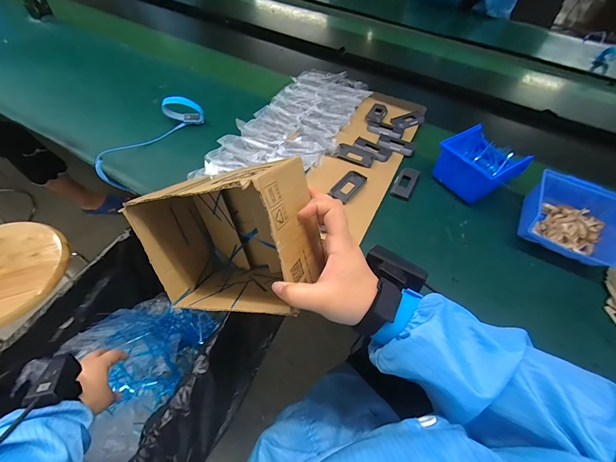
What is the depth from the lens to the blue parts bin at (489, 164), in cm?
55.0
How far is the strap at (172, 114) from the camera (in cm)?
58.2
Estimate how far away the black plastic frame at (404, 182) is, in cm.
55.4
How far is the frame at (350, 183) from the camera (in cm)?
54.2
